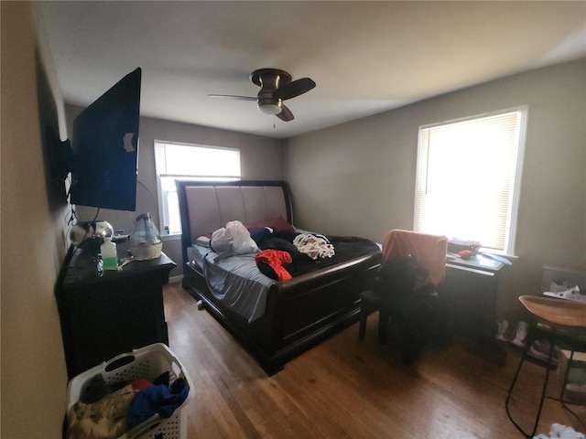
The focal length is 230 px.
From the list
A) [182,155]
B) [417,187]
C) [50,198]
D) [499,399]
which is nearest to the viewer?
[50,198]

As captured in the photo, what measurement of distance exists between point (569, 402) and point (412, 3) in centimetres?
268

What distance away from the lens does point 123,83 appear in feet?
3.55

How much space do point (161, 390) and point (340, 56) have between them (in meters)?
2.36

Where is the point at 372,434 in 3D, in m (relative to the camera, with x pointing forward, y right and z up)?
(1.34, 0.46, -1.26)

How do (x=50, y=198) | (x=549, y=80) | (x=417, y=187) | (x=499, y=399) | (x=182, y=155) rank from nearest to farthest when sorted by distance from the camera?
(x=50, y=198) < (x=499, y=399) < (x=549, y=80) < (x=417, y=187) < (x=182, y=155)

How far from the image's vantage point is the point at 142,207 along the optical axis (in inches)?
126

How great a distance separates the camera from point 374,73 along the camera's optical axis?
80.1 inches

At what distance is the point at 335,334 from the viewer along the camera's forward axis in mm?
2291

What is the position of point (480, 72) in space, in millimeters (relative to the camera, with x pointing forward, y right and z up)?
(2029, 1659, 1302)

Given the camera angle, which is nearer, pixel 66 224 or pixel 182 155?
pixel 66 224

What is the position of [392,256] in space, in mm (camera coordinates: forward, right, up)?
(2400, 1041, -389)

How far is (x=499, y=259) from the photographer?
7.07 feet

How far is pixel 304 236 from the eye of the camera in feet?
8.94

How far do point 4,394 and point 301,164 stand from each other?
4215 millimetres

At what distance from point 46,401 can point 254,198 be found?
3403mm

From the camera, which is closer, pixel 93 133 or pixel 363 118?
pixel 93 133

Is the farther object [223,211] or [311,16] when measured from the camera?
[223,211]

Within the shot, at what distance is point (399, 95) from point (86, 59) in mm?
2866

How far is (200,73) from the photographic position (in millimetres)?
1996

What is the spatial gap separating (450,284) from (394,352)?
2.75ft

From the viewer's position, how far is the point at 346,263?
2244mm

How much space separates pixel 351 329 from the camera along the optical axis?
238 cm
